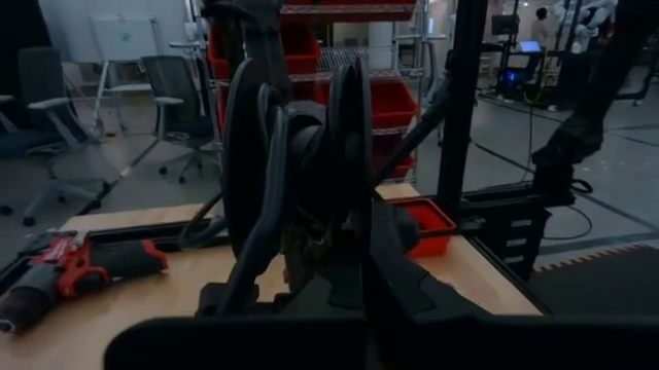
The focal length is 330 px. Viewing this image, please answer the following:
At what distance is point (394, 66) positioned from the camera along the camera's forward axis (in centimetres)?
212.0

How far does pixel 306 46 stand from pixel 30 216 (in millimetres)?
2255

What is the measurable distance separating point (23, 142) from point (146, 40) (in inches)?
79.93

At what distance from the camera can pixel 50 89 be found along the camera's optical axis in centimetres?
227.4

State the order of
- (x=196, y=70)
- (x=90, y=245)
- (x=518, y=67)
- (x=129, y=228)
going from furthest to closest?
(x=518, y=67), (x=196, y=70), (x=129, y=228), (x=90, y=245)

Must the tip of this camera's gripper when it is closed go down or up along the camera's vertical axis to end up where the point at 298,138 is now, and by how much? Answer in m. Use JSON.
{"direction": "up", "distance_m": 0.036}

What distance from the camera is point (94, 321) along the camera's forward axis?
424 mm

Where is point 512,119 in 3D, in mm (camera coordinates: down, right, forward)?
(-919, 2429, 4454)

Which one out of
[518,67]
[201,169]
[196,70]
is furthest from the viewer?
[518,67]

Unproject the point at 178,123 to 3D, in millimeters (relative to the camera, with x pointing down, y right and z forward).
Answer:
(-555, -1322, 2867)

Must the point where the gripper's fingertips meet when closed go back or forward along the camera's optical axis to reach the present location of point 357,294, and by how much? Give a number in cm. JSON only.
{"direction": "back", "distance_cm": 4.4}

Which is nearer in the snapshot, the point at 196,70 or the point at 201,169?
the point at 196,70

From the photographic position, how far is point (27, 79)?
2263 mm

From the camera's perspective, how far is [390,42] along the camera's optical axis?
2322mm

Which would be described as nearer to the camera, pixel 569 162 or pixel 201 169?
pixel 569 162

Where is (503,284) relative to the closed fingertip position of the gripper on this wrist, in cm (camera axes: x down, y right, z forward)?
(11.7, 23.1, 35.6)

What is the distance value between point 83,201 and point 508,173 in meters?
3.49

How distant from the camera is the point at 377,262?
0.08 metres

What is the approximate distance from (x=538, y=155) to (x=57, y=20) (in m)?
4.79

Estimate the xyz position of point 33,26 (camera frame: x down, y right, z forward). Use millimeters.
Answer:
(-1682, -3095, 3432)

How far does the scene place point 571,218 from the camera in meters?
2.13

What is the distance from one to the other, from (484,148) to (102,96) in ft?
14.80

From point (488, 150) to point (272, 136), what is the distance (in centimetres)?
369.2

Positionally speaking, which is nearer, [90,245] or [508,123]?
[90,245]

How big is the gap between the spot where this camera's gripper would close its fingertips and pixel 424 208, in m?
0.52

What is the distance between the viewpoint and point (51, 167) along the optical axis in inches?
101.85

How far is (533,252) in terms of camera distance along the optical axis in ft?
2.27
